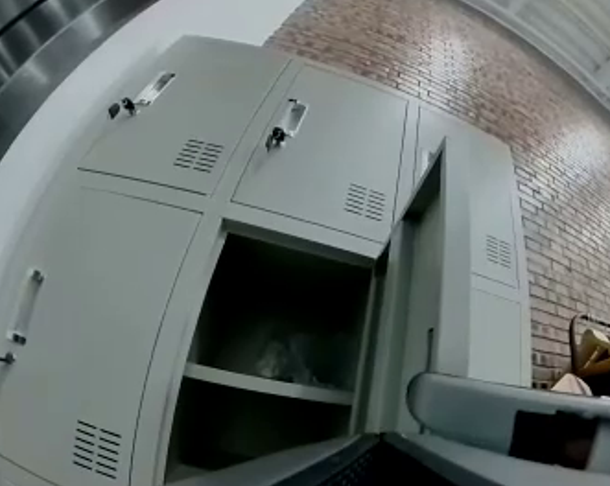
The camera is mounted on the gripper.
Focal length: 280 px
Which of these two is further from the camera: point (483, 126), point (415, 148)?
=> Point (483, 126), it's more distant.
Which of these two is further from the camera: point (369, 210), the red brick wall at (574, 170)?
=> The red brick wall at (574, 170), it's more distant.
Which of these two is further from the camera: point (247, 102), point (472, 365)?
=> Point (247, 102), it's more distant.
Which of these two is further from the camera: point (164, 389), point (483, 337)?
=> Point (483, 337), it's more distant.
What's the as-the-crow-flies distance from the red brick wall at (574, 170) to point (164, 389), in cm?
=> 255.4 centimetres or so.
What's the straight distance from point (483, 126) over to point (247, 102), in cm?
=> About 147.5 centimetres apart.
